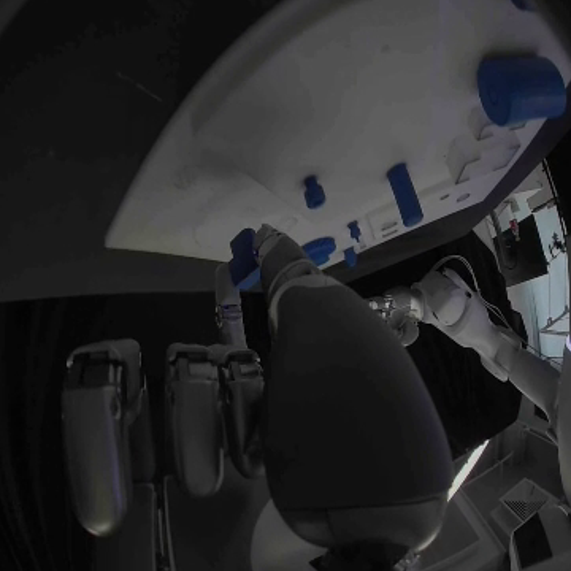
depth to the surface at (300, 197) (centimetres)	15
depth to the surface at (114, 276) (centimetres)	18
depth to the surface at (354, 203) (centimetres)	19
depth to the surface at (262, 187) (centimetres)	15
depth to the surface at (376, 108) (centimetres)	9
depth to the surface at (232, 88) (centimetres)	7
